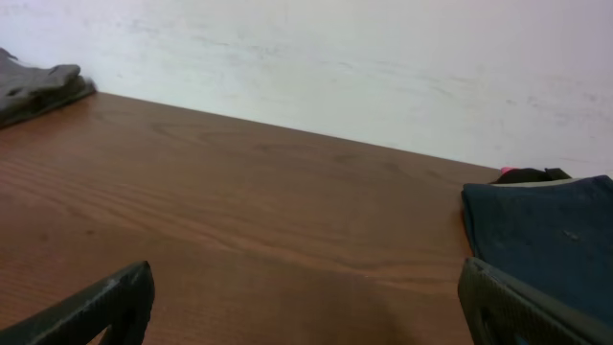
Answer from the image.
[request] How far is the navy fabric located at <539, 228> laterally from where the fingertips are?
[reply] right by 0.310 meters
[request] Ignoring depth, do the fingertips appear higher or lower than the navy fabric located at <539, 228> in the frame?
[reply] lower
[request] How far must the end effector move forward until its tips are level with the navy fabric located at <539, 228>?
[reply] 0.269 meters
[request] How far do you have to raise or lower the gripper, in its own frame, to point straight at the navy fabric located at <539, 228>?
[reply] down by 0.166 meters
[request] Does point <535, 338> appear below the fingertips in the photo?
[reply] yes
